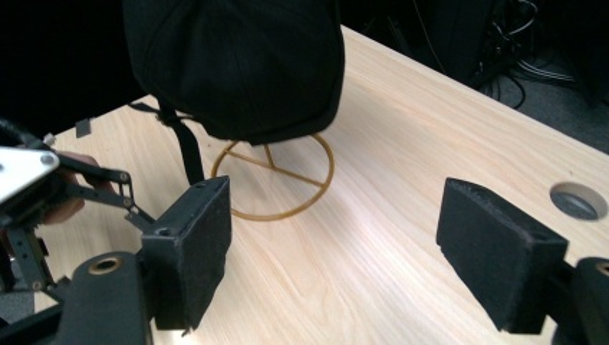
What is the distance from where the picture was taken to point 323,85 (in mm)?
244

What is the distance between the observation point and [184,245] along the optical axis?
6.5cm

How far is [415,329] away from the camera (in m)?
0.263

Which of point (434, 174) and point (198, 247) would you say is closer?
point (198, 247)

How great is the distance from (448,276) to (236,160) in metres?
0.288

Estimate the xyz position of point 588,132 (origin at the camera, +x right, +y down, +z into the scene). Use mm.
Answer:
(1127, -156, 1230)

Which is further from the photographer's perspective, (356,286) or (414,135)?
(414,135)

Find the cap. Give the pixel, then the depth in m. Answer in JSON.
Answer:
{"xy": [237, 65], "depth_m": 0.213}

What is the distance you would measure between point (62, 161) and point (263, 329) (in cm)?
22.0

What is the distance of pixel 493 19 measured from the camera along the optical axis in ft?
4.163

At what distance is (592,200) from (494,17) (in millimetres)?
1252

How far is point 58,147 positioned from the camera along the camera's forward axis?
49.4 cm

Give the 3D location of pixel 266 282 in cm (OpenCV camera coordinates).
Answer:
(-3.7, 10.9, 30.8)

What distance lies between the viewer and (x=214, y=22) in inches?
8.05

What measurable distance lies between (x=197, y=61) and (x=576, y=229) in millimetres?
376

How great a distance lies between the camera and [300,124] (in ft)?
0.855

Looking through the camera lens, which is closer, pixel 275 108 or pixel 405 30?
pixel 275 108

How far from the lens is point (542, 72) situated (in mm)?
1475
